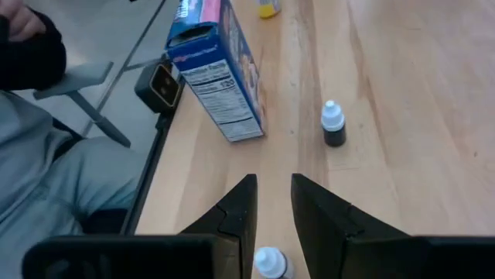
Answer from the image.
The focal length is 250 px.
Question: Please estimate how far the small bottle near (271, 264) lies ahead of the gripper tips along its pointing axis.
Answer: Roughly 2.0 cm.

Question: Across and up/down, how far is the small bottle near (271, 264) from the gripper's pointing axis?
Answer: 0.3 cm to the right, then 6.7 cm down.

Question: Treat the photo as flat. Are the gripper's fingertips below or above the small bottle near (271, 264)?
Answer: Above.

